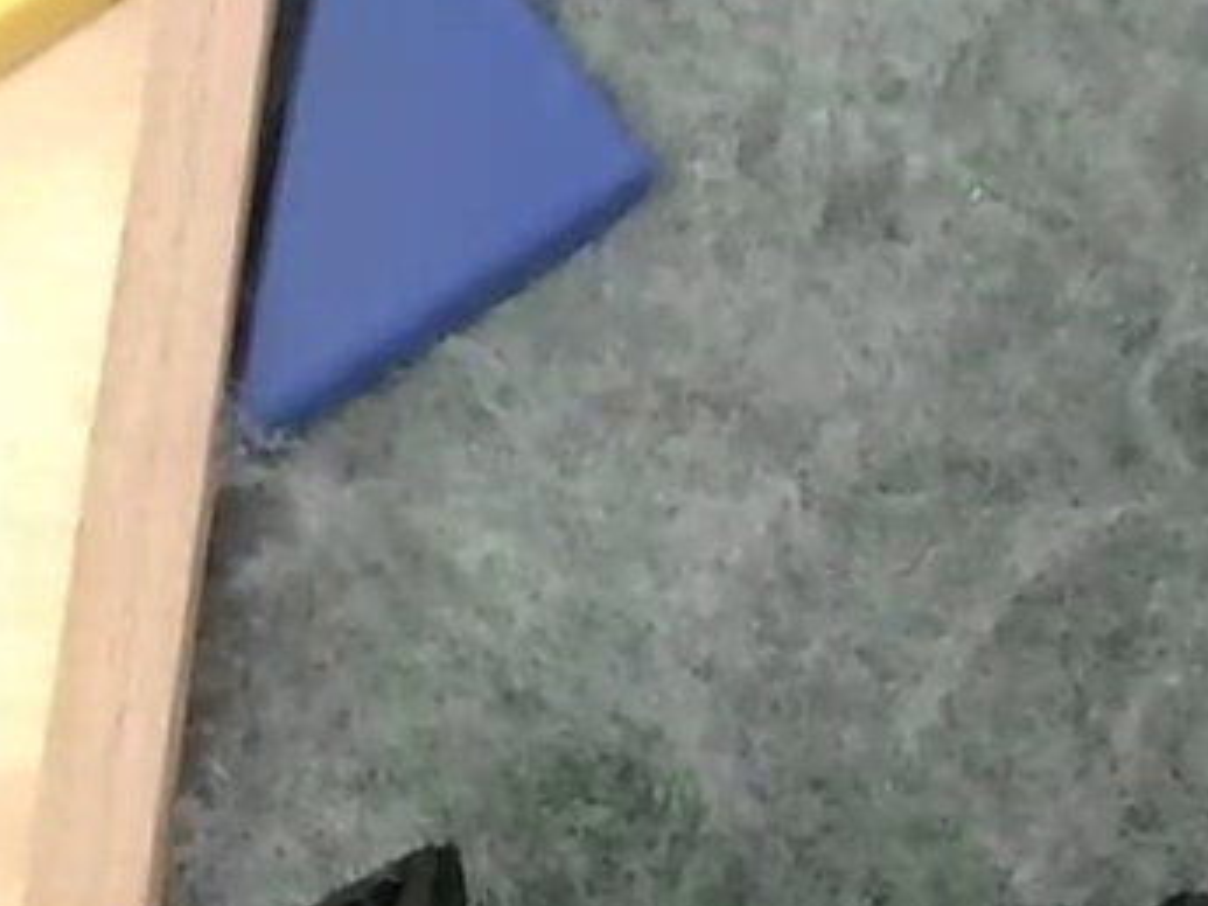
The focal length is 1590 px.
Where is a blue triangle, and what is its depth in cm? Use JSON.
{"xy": [456, 159], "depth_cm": 15.1}
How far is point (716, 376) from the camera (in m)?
0.159
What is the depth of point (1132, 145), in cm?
16.7
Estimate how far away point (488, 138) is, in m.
0.151
